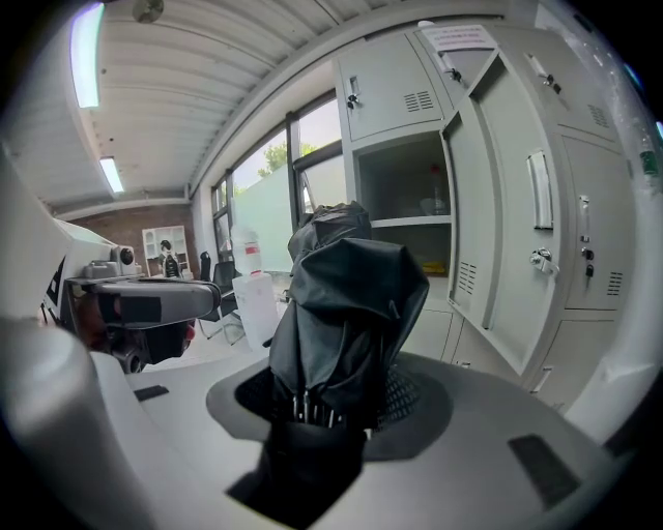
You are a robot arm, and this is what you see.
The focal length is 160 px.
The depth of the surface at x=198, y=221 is 2695 mm.
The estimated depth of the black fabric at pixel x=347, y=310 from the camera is 70 mm.
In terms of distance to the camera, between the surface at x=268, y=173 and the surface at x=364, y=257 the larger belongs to the surface at x=268, y=173.
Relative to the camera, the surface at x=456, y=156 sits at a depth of 250 mm.
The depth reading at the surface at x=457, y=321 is 321 mm.
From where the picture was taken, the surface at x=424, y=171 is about 567 mm away.
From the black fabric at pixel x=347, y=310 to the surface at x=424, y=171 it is 769 mm.
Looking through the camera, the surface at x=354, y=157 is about 405 mm away.
